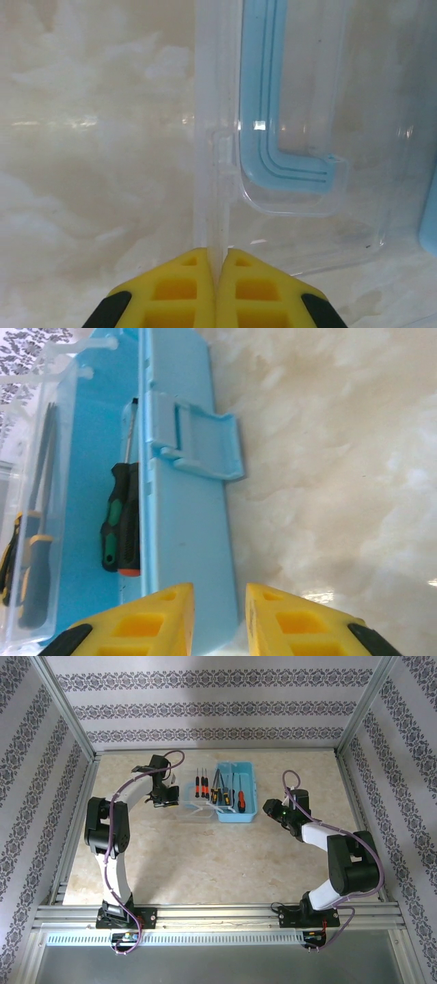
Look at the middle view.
### If the gripper were to line up with the black-and-green screwdriver at column 112, row 527, would it shift left or right?
Left

### If the gripper were to line up with the latch at column 198, row 441, would it shift left or right?
Left

### How far do you have to raise or lower the gripper, in its own frame, to point straight at the latch at column 198, row 441, in cm?
Up: 2.9 cm

### Distance of the latch at column 198, row 441 from the lens, in cm?
17.2 cm

